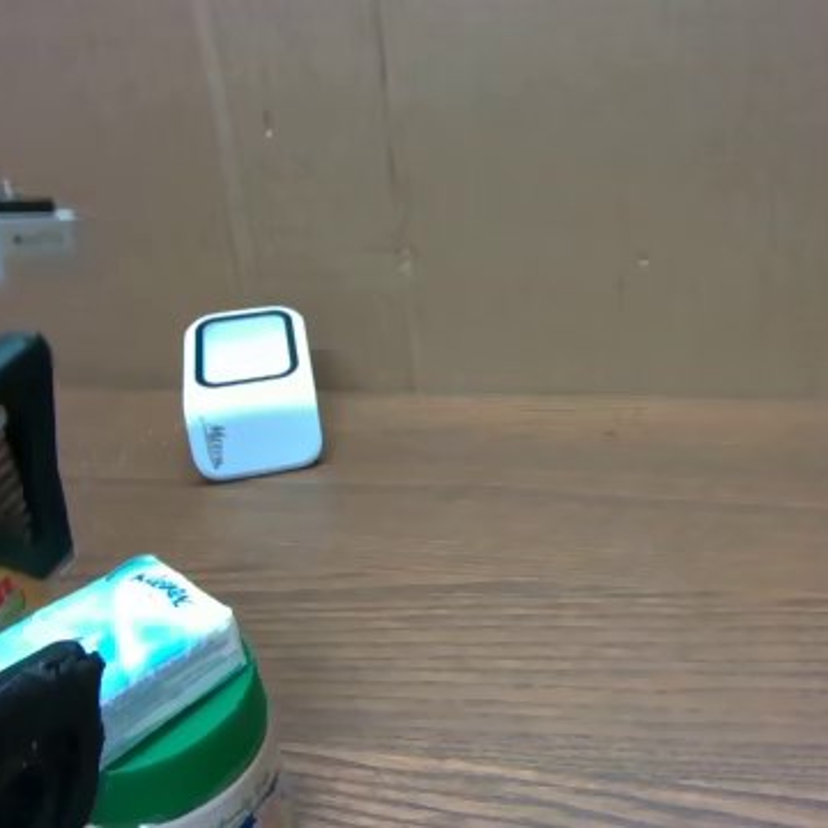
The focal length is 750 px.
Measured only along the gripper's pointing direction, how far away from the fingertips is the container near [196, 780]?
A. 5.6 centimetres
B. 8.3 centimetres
B.
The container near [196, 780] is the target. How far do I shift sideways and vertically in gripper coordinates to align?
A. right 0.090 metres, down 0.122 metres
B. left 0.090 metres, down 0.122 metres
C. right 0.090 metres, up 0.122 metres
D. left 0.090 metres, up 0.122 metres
B.
